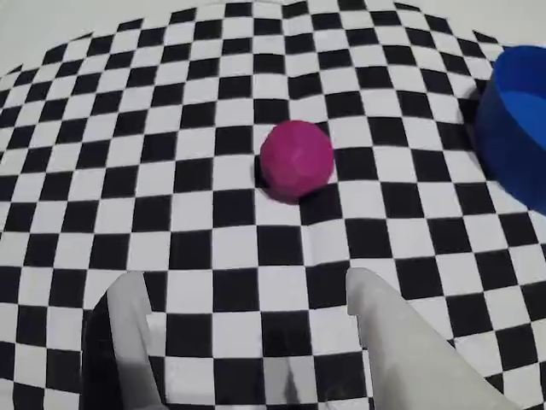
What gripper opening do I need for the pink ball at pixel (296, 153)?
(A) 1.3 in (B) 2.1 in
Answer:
A
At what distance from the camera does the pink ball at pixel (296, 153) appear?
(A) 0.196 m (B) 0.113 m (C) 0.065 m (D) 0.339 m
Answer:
A
